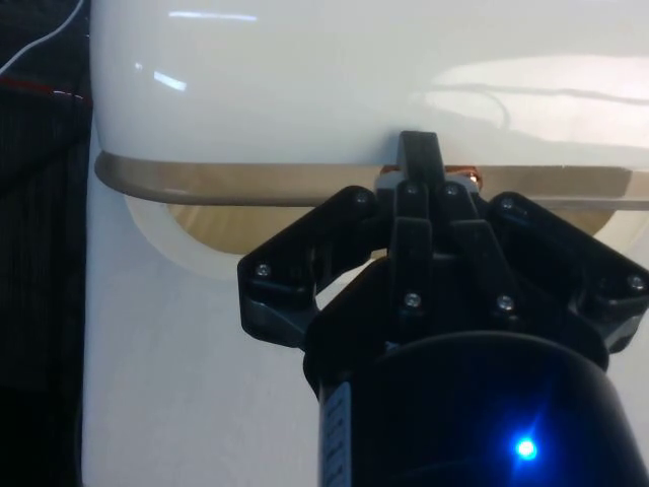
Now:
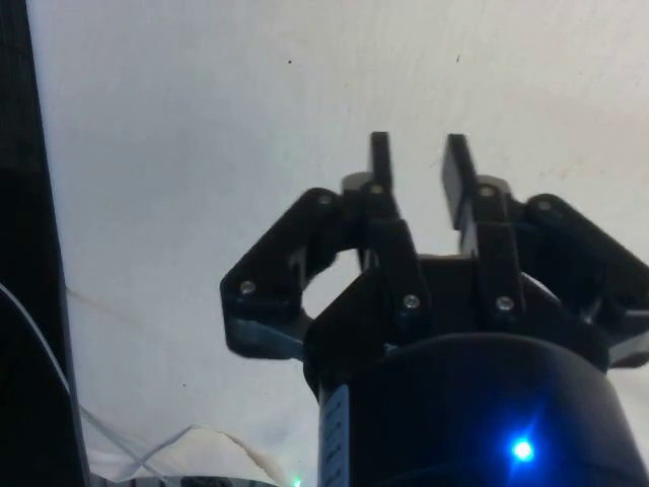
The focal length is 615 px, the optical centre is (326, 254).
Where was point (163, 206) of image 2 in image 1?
[171, 436]
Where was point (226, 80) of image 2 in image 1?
[226, 343]
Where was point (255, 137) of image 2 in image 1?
[245, 381]
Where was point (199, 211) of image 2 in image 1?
[199, 439]
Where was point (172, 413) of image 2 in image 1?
out of view
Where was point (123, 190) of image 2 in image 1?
[140, 424]
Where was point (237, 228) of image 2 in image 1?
[229, 452]
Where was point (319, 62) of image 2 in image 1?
hidden
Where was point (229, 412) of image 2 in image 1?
out of view
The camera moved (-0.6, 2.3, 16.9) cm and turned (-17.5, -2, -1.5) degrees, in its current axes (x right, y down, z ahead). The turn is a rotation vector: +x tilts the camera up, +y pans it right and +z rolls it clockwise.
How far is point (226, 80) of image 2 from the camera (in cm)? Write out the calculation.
Same point in image 1: (226, 343)
Lens distortion: small
Corrected for the turn = (226, 343) rotated by (17.5, 2, 1.5) degrees = (248, 151)
Parallax in y = 151 - 80 = 71 px
Pixels from centre = 151 - 254 = -103 px
Depth = (focal length * move down - pixels from centre * move ahead) / parallax = (615 * 2.3 - (-103) * 16.9) / 71 = (1414.5 - (-1740.7)) / 71 = 3155.2 / 71 = 44.4 cm
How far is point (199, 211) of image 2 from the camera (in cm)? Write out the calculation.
Same point in image 1: (199, 439)
Lens distortion: small
Corrected for the turn = (199, 439) rotated by (17.5, 2, 1.5) degrees = (224, 242)
Parallax in y = 242 - 211 = 31 px
Pixels from centre = 242 - 254 = -12 px
Depth = (focal length * move down - pixels from centre * move ahead) / parallax = (615 * 2.3 - (-12) * 16.9) / 31 = (1414.5 - (-202.8)) / 31 = 1617.3 / 31 = 52.2 cm
